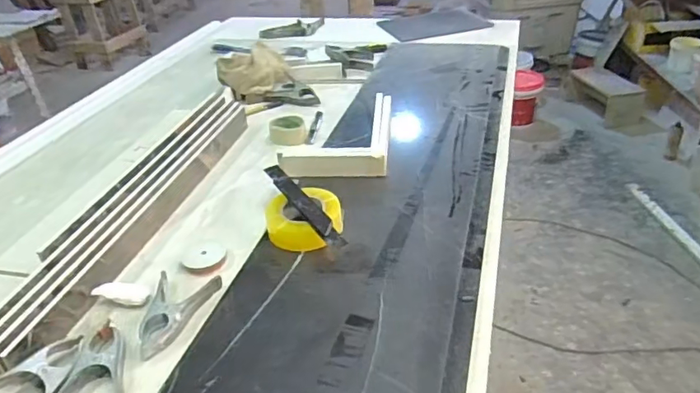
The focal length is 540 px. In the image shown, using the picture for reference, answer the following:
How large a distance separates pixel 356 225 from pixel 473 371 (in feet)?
1.20

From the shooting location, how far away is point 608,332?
6.216ft

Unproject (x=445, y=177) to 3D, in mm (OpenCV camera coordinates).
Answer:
(196, -40, 1102)

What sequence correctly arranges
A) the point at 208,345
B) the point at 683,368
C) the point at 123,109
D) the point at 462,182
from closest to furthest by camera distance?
the point at 208,345, the point at 462,182, the point at 123,109, the point at 683,368

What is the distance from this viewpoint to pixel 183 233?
101.8 centimetres

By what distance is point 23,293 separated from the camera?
0.78 meters

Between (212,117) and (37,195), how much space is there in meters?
0.41

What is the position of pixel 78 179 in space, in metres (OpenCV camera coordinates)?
(-0.594, -0.037, 1.180)

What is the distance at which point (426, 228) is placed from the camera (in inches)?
38.34

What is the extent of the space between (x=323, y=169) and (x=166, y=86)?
866mm

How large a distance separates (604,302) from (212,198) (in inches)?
61.90

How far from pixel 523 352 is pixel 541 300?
0.779ft

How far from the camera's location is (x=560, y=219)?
2472 mm

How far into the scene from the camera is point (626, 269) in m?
2.17

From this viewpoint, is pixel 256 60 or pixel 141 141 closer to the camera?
pixel 141 141

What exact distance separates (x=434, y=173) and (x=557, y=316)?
1.17 m

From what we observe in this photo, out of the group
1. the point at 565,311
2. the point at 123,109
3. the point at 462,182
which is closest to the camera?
the point at 462,182

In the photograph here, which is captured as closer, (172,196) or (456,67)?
(172,196)

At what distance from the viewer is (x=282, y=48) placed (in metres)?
1.80

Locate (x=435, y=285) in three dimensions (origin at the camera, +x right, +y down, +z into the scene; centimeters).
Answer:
(13.5, 14.1, 84.6)

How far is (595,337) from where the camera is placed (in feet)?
6.14

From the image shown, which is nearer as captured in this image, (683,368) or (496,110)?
(496,110)

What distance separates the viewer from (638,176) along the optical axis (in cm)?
263.5
